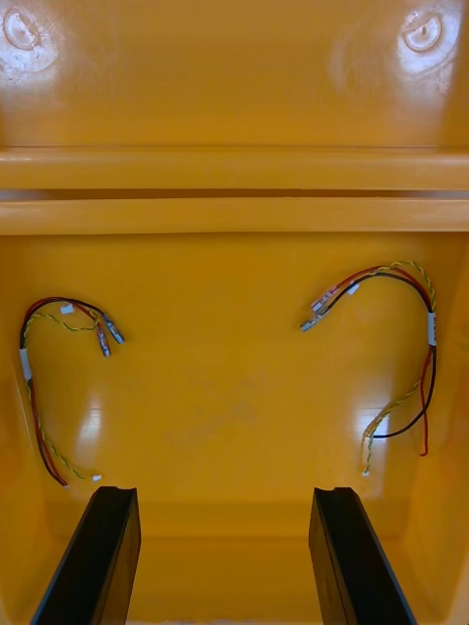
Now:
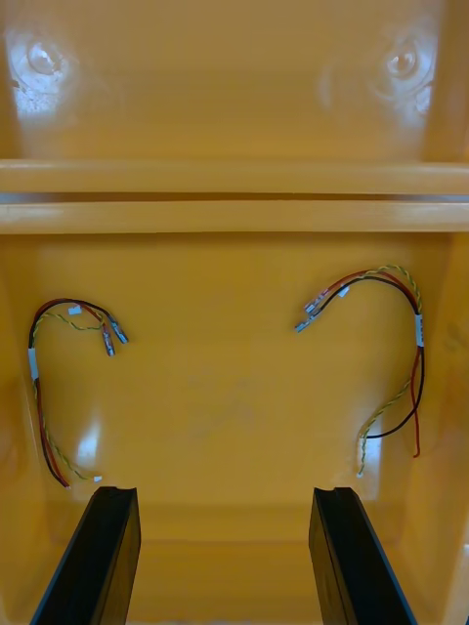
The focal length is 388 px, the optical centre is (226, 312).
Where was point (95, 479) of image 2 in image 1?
[94, 478]
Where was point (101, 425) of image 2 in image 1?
[98, 424]
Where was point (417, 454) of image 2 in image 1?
[425, 453]
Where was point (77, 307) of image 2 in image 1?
[70, 305]
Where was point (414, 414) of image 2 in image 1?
[424, 414]
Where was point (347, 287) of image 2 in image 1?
[357, 284]
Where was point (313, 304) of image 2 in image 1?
[320, 302]
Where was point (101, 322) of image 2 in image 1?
[95, 322]
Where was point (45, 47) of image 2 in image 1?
[23, 18]
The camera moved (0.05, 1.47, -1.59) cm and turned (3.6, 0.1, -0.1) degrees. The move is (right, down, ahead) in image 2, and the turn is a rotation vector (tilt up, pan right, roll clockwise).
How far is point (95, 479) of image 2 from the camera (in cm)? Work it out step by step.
In image 1: (94, 478)
Lens distortion: small
Corrected for the turn = (94, 478) rotated by (-3.6, -0.1, 0.1) degrees = (89, 508)
Disparity in y = 508 - 479 = 29 px
Pixels from centre = 508 - 312 = 196 px
Depth = (focal length * move down - pixels from centre * move ahead) / disparity = (388 * 1.47 - 196 * (-1.59)) / 29 = (570.36 - (-311.64)) / 29 = 882 / 29 = 30.4 cm
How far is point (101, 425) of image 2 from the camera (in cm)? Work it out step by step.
In image 1: (98, 424)
Lens distortion: small
Corrected for the turn = (98, 424) rotated by (-3.6, -0.1, 0.1) degrees = (94, 451)
Disparity in y = 451 - 425 = 26 px
Pixels from centre = 451 - 312 = 139 px
Depth = (focal length * move down - pixels from centre * move ahead) / disparity = (388 * 1.47 - 139 * (-1.59)) / 26 = (570.36 - (-221.01)) / 26 = 791.37 / 26 = 30.4 cm
